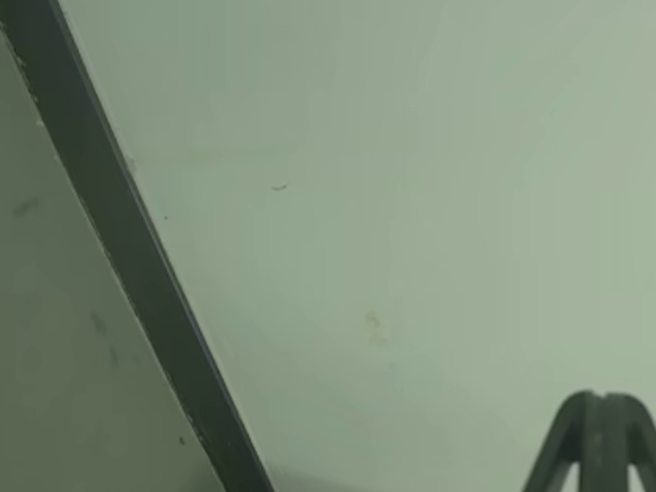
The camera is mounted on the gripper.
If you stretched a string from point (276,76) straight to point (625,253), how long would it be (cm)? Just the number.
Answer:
27.1
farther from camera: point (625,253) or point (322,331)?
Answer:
point (322,331)
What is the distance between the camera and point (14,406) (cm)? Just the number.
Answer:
65.5
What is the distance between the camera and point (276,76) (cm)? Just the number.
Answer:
59.0
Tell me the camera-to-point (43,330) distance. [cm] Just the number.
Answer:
69.0
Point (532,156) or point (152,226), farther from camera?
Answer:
point (152,226)
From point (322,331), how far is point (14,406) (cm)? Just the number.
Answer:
22.8
